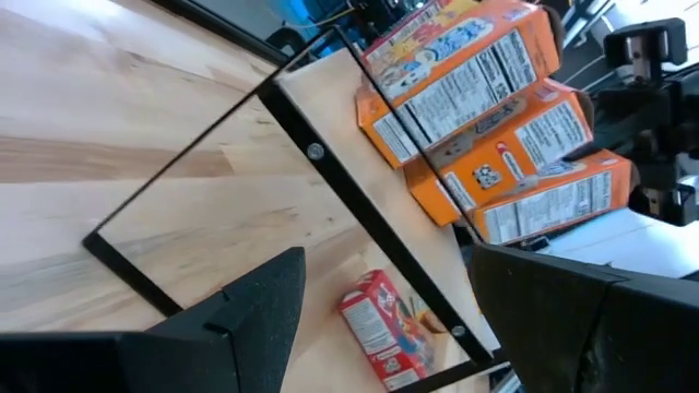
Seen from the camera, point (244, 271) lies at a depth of 296 millimeters.
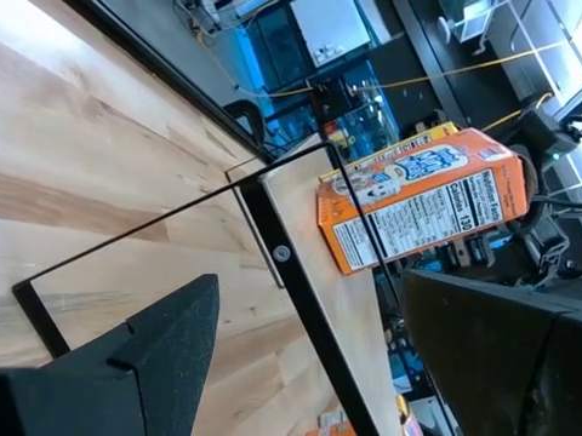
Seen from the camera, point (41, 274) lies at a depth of 200 millimeters.
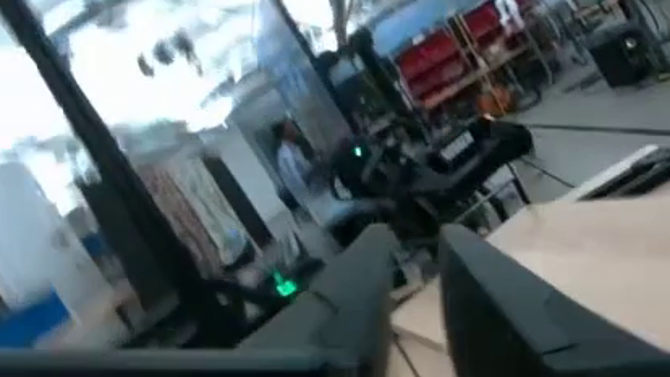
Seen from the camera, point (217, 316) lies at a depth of 809 millimeters.
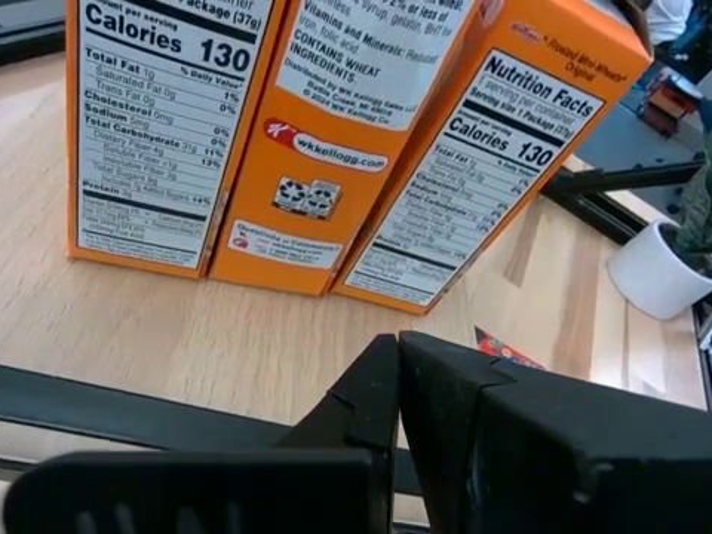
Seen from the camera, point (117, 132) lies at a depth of 122 millimeters.
